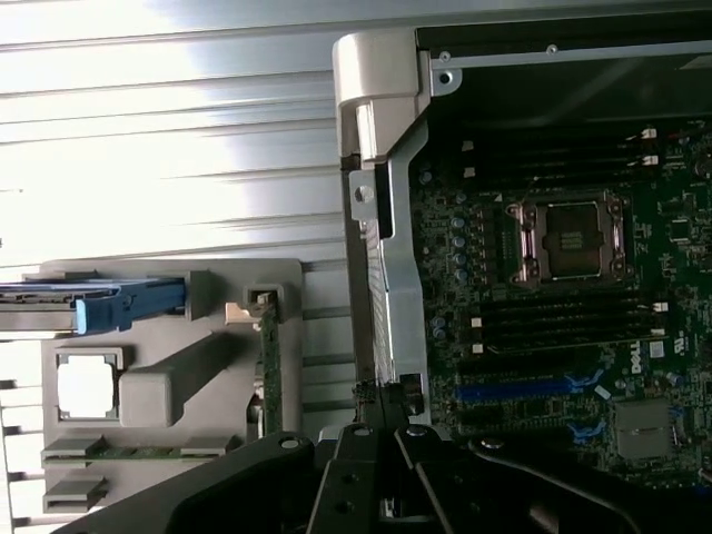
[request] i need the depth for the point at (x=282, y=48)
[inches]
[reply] 14 in from the camera.
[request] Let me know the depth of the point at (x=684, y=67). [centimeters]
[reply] 25 cm.
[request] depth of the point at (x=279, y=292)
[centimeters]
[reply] I'd say 33 cm.
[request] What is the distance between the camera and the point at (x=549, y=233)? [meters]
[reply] The depth is 0.35 m.
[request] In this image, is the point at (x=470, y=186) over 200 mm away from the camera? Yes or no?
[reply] Yes
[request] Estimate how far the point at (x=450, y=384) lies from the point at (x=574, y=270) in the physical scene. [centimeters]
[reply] About 14 cm, straight-line.
